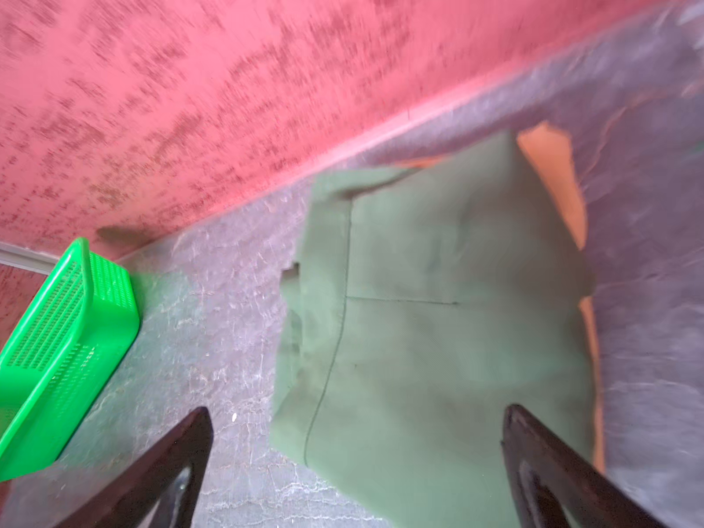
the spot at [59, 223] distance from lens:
0.587 m
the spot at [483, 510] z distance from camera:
0.138 m
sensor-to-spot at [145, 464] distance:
0.071 m
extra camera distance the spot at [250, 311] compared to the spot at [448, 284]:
0.208 m
